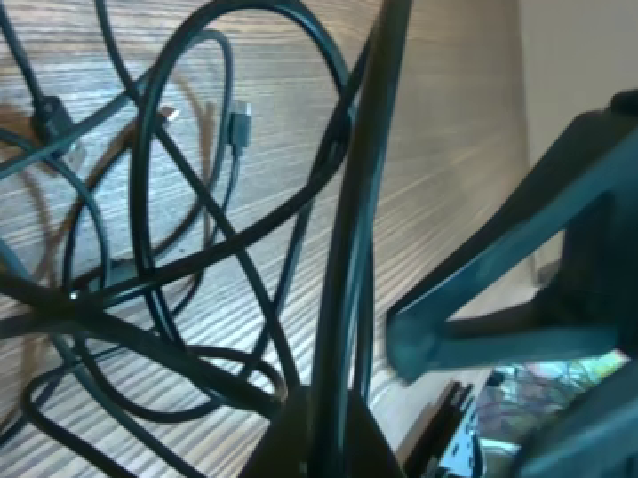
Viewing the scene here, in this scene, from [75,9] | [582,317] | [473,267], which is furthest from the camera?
[75,9]

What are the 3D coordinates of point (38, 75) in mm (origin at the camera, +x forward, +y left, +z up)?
(204, 100, 58)

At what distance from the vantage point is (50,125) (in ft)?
0.67

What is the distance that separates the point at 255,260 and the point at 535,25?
0.68m

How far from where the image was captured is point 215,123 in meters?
0.28

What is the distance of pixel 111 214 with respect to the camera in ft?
0.77

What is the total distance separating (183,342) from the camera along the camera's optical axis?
0.27 metres

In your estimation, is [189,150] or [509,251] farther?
[189,150]

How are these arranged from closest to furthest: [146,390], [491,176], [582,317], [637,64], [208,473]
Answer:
[582,317] → [146,390] → [208,473] → [491,176] → [637,64]

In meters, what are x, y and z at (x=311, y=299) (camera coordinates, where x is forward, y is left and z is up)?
(0.363, 0.004, -0.037)

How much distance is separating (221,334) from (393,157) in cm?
22.7

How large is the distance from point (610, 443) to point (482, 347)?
0.05 meters

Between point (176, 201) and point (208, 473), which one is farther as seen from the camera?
point (208, 473)

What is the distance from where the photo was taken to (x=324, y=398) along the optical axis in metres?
0.07

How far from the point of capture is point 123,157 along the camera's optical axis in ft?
0.78

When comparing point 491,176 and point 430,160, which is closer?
point 430,160

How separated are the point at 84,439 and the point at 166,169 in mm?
115

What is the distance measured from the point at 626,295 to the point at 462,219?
0.46 meters

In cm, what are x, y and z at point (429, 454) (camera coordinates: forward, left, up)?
(50.8, -9.6, -18.7)

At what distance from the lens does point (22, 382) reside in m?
0.20

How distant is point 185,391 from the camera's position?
10.70 inches

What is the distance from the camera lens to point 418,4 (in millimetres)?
493

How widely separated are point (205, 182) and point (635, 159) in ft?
0.64
